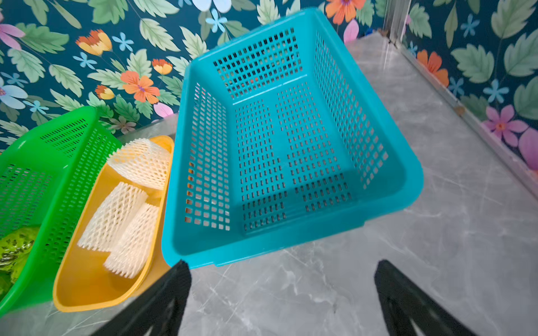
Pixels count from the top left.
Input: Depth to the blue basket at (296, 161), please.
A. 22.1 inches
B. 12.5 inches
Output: B
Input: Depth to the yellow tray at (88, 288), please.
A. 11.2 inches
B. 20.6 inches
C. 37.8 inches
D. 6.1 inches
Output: A
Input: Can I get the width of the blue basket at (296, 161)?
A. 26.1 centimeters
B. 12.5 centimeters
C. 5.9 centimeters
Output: A
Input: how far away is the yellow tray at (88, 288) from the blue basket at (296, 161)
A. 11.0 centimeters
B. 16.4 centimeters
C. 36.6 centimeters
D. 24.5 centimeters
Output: C
